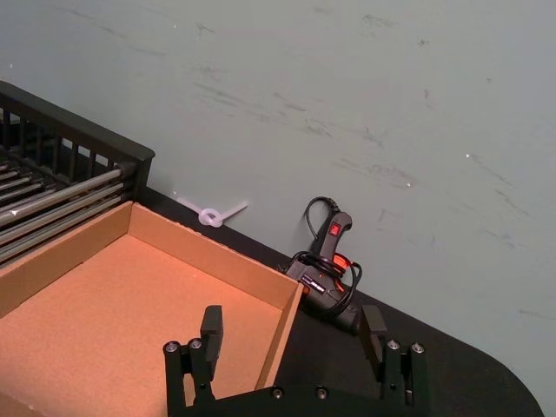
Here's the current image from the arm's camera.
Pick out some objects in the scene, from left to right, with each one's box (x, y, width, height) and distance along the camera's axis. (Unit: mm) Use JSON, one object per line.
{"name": "cardboard box", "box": [0, 202, 301, 215], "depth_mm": 266}
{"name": "black dish rack", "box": [0, 81, 155, 187], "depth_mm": 384}
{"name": "white zip tie", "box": [176, 197, 72, 31], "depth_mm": 442}

